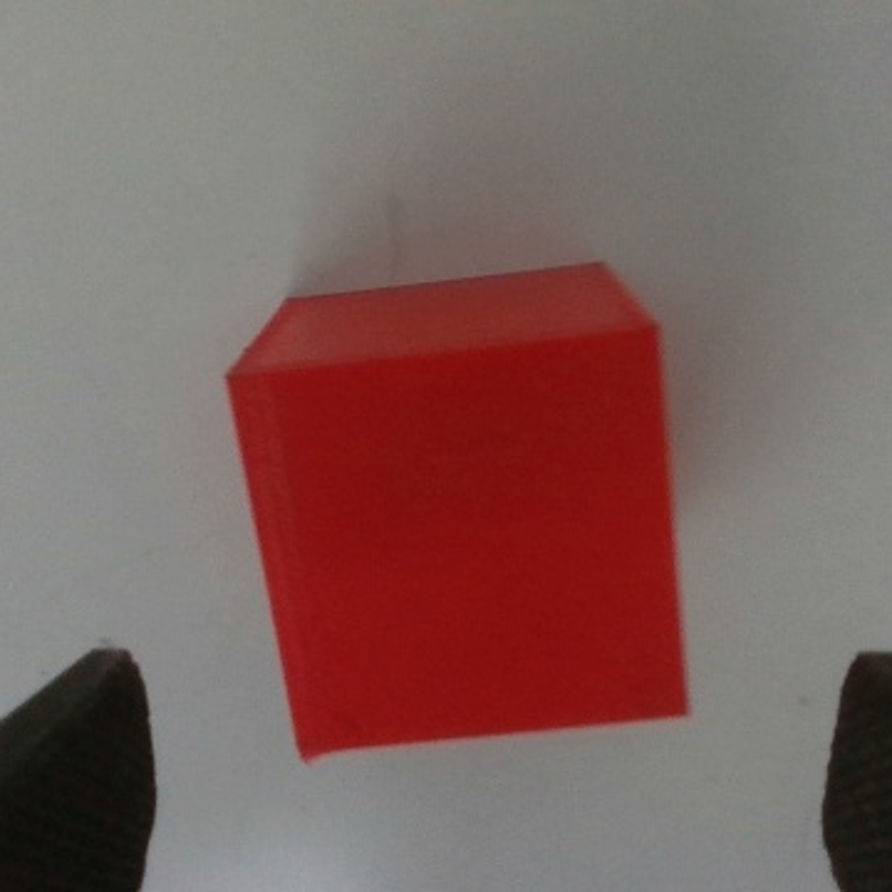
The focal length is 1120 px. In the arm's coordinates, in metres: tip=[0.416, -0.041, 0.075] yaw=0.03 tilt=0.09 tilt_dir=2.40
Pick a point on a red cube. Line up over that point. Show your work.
Red cube: pixel (464, 533)
Going straight down, the gripper lands at: (492, 640)
Offset right in the image: about -0.004 m
Offset up in the image: about 0.014 m
Image right, in the arm's axes = (cos(yaw), sin(yaw)) = (cos(0.03), sin(0.03)) = (1.000, 0.030)
Image up, in the arm's axes = (-sin(yaw), cos(yaw)) = (-0.030, 1.000)
Move = offset right * image right + offset up * image up = -0.004 * (1.000, 0.030) + 0.014 * (-0.030, 1.000) = (-0.004, 0.014) m
Target = tip + move = (0.416, -0.041) + (-0.004, 0.014) = (0.412, -0.027) m
Length of the move = sqrt((-0.004)^2 + 0.014^2) = 0.015 m
Already lined up (within 0.02 m)? 0.015 < 0.02, so yes
